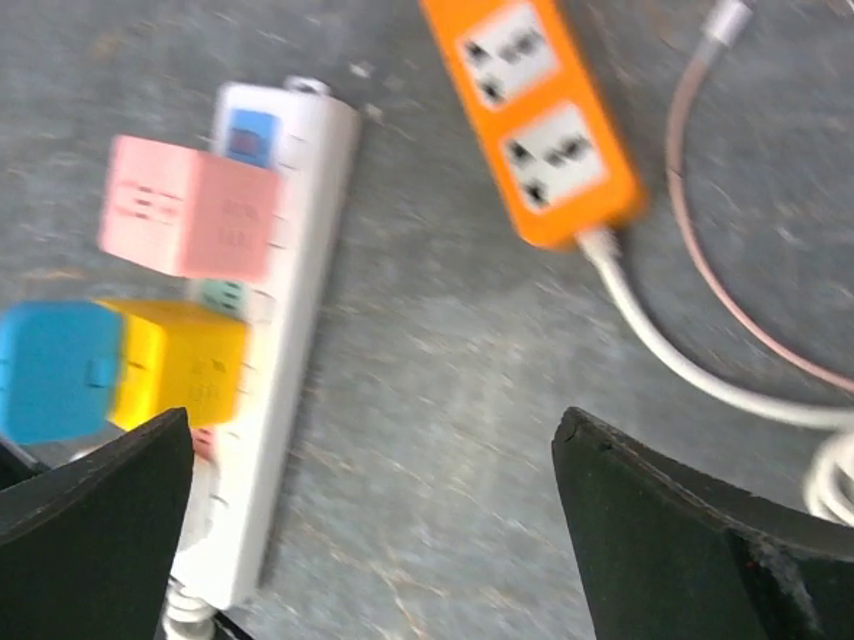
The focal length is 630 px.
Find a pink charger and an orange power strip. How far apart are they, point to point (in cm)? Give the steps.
Pink charger: at (188, 216), depth ≈ 28.6 cm
Orange power strip: at (537, 115), depth ≈ 25.6 cm
Difference in the image plane ≈ 15.6 cm
Depth difference = 28.6 − 25.6 = 3.0 cm
Total distance = √(difference in the image plane² + depth difference²) = √(15.6² + 3.0²) = 15.9 cm
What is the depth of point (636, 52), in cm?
26.3
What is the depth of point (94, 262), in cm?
46.9
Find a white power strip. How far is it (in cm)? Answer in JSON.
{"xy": [285, 129], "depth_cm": 32.7}
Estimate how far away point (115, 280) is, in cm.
45.7
